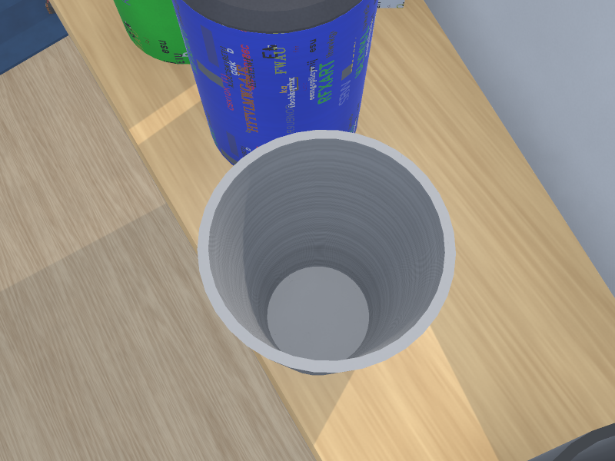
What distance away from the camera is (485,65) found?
27.6 centimetres

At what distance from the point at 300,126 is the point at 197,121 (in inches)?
3.20

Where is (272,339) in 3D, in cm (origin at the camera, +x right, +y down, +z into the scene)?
(-1.5, 4.6, 23.4)

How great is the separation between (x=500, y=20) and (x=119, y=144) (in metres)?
1.238

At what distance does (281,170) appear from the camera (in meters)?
0.175

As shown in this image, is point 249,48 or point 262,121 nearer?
point 249,48

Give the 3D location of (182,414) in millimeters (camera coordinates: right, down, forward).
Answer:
(-255, 375, 1128)

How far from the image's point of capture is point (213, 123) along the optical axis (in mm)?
242

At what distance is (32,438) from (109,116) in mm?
757

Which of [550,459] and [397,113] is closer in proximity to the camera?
[550,459]

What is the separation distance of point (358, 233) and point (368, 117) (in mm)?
92

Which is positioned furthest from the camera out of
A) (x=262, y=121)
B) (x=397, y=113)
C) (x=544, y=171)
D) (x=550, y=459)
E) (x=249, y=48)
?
(x=397, y=113)

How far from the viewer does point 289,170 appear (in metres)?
0.177

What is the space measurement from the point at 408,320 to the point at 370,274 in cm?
6.4

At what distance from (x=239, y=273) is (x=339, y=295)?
6.7 cm

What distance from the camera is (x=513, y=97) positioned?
264 millimetres

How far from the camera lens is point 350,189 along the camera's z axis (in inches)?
7.39

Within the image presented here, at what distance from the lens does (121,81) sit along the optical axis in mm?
288

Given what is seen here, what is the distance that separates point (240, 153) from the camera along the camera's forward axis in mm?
247

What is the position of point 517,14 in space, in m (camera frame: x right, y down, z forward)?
(0.090, -0.093, 0.238)

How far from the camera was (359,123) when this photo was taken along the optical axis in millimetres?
280

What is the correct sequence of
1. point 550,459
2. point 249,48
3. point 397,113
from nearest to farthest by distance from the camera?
point 550,459, point 249,48, point 397,113
